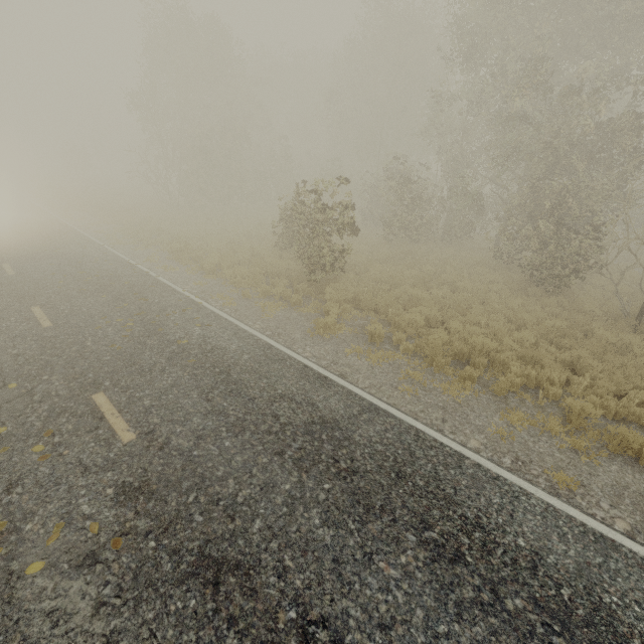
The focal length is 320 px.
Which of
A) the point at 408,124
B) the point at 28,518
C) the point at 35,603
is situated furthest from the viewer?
the point at 408,124

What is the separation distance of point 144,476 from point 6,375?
4.05 metres

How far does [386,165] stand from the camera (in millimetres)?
16891

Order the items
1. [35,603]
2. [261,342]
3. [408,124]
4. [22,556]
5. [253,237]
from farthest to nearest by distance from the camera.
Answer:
[408,124] > [253,237] > [261,342] > [22,556] > [35,603]

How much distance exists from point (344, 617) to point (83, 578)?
105 inches

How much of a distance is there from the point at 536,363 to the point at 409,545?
6541mm

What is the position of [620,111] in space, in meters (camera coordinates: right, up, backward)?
(21.02, 14.85, -22.69)

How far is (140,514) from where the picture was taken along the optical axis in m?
3.87

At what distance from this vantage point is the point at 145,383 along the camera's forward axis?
607 centimetres

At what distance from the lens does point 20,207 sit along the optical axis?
22125mm

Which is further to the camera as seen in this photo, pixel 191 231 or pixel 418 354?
pixel 191 231

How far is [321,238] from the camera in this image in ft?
37.6

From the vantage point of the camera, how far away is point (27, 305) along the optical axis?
8680mm

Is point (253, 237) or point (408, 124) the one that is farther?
point (408, 124)

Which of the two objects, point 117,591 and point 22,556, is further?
point 22,556

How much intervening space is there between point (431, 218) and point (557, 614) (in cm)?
1839

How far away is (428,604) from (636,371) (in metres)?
8.51

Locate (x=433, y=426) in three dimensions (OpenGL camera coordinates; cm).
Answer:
(203, -190, -588)

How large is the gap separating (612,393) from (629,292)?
8884 millimetres

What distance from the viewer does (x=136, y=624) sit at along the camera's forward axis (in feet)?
9.76

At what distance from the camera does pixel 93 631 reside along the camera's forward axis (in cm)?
292

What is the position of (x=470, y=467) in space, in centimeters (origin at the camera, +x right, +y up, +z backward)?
(227, -223, -493)

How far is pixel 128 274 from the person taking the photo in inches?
458
